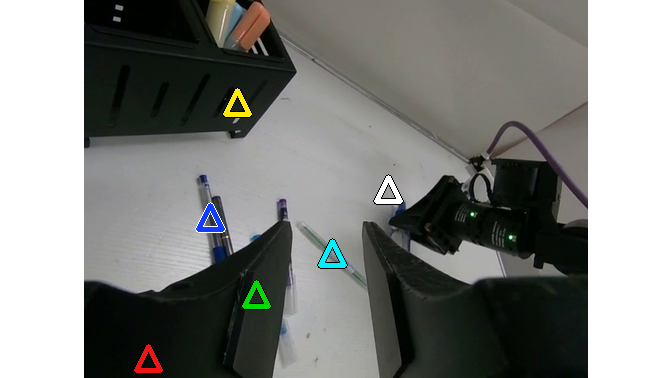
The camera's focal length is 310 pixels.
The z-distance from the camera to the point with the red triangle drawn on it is 45 millimetres.
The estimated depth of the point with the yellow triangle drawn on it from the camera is 326 millimetres.
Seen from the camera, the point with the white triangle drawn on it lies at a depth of 581 millimetres.
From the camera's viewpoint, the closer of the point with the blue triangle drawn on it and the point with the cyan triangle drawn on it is the point with the blue triangle drawn on it.
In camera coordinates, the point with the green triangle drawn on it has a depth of 88 millimetres.
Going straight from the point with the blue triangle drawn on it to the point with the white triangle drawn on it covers 345 millimetres.
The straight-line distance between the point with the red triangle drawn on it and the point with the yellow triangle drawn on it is 315 millimetres.
